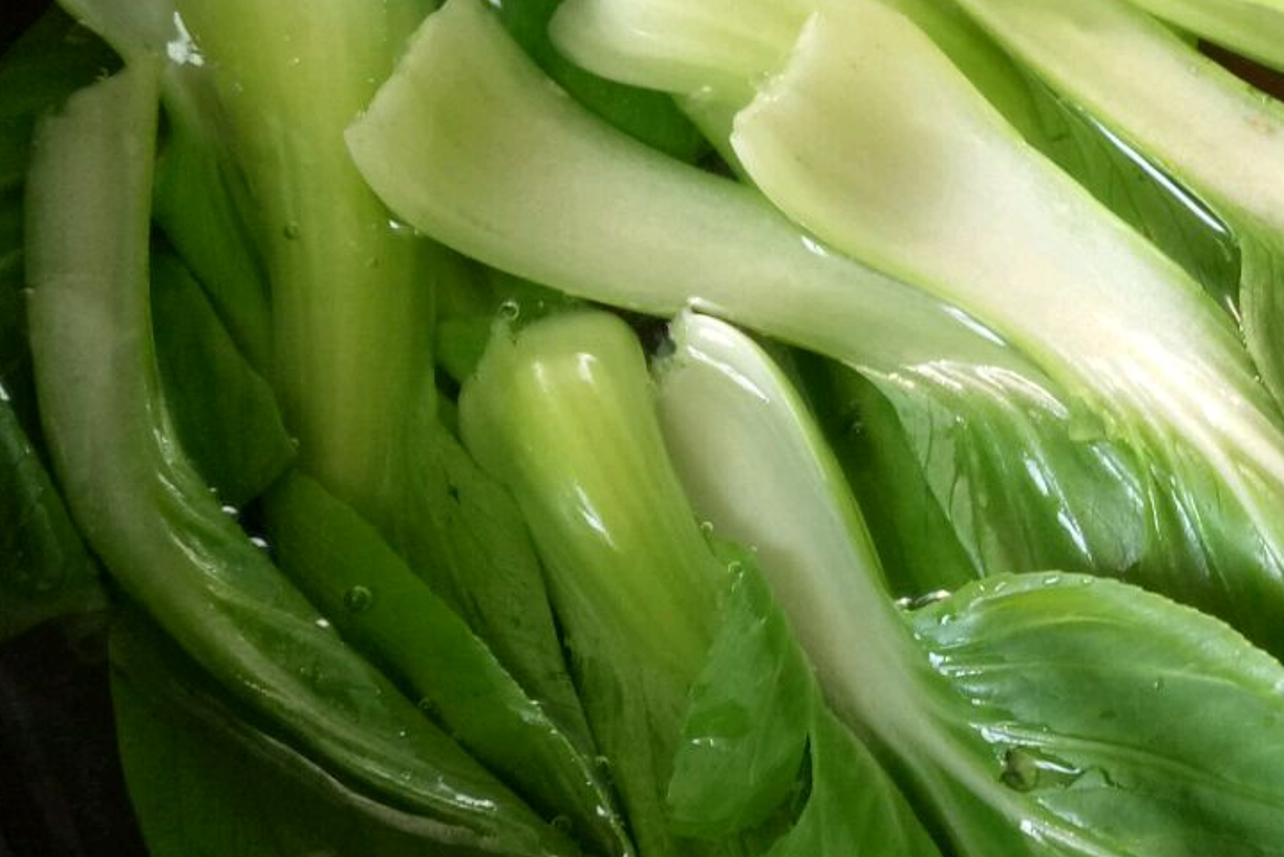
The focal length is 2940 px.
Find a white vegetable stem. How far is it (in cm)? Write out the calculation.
Position in the image: (613, 205)
Opposite edges: (374, 102), (989, 362)
Apparent size = sqrt((989 - 374)^2 + (362 - 102)^2) = 668 px
Real size: about 6.6 cm
Depth = focal length * real size / apparent size = 2940 * 6.6 / 668 = 29.0 cm
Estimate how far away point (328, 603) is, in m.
0.273
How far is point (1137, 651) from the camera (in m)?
0.246
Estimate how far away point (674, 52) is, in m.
0.290
